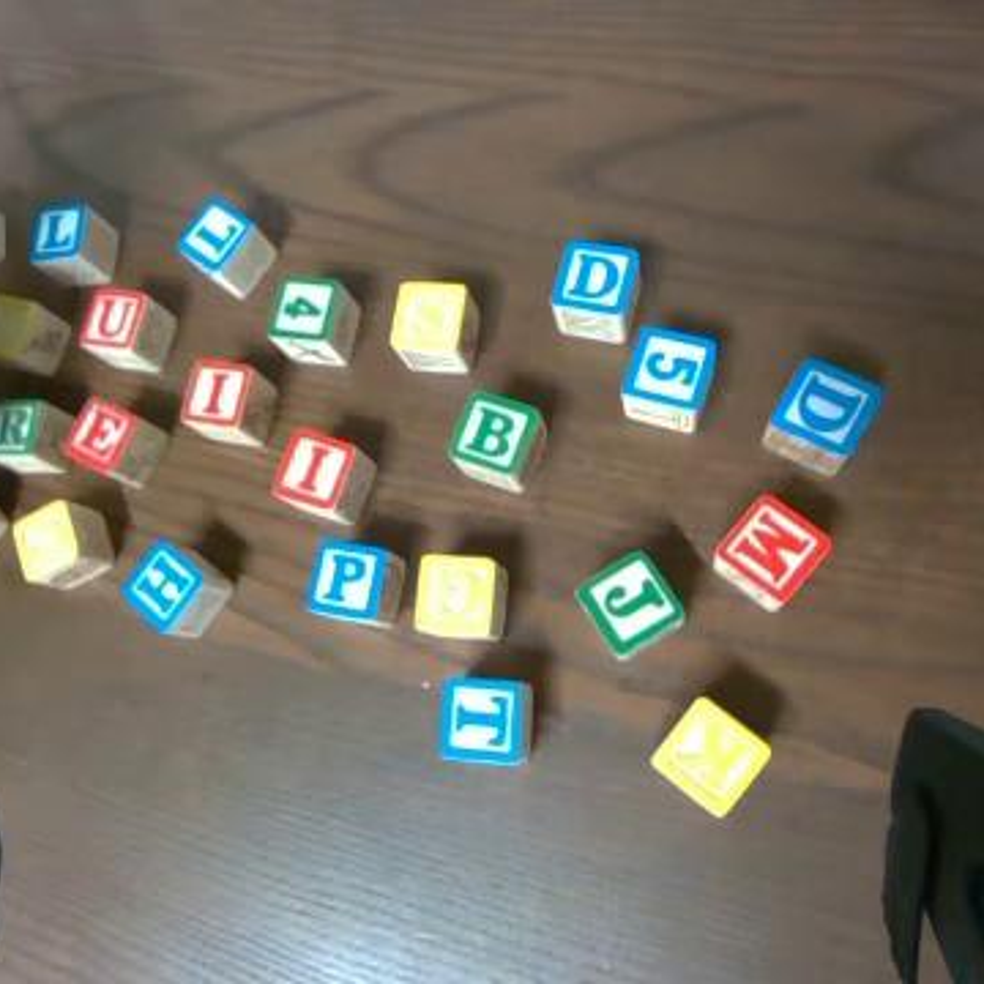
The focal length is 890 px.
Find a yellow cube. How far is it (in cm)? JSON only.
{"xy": [709, 755], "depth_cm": 30.8}
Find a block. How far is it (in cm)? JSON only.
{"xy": [769, 556], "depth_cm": 31.8}
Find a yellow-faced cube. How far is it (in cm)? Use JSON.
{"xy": [460, 586], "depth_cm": 34.7}
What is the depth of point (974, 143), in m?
0.362
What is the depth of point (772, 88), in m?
0.392
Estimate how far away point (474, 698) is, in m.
0.335
